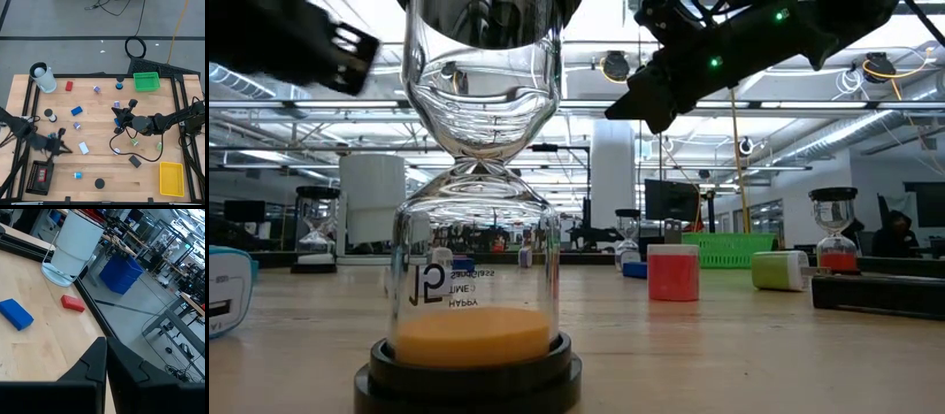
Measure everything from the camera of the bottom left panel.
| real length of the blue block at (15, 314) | 7 cm |
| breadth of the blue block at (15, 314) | 4 cm |
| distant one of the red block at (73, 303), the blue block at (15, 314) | The red block |
